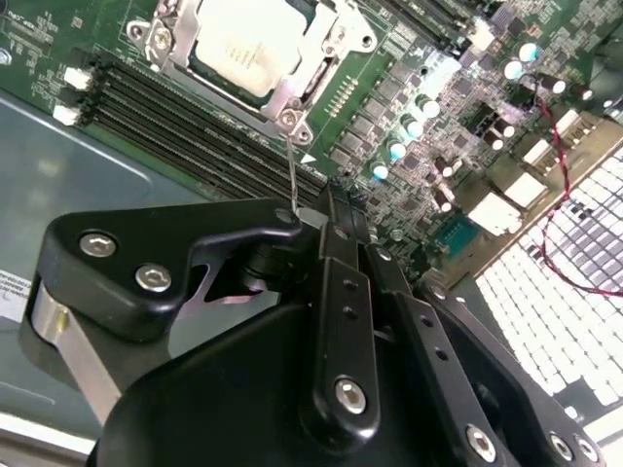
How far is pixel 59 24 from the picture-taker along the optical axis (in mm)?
180

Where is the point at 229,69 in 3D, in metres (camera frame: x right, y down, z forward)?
(-0.038, -0.077, 0.183)

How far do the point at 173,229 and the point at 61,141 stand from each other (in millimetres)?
153

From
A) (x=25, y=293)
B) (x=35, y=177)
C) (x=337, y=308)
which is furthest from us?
(x=35, y=177)

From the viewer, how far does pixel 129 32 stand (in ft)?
0.593

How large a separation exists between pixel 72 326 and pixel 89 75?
15.4 centimetres

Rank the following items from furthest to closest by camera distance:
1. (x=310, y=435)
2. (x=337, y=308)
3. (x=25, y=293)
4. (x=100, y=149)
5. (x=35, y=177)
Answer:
1. (x=100, y=149)
2. (x=35, y=177)
3. (x=25, y=293)
4. (x=337, y=308)
5. (x=310, y=435)

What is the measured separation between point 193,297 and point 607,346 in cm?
14.5

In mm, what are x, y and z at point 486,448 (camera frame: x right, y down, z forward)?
(29, 36, 63)

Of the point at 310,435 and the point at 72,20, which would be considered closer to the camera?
the point at 310,435

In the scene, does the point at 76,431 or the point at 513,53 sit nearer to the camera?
the point at 76,431

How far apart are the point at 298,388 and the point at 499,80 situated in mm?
189

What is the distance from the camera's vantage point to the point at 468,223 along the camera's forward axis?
0.748 ft

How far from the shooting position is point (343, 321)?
79 millimetres

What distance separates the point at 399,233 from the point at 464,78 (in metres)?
0.093

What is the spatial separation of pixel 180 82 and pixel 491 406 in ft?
0.617

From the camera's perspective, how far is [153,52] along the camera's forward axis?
0.602 feet

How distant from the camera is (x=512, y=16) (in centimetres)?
17.6

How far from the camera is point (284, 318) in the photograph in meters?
0.082

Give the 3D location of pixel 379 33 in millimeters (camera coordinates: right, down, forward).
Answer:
(33, -94, 181)

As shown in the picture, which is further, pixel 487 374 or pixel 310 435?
pixel 487 374

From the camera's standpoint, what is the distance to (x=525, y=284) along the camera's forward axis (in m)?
0.183

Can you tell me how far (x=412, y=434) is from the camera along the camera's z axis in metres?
0.068
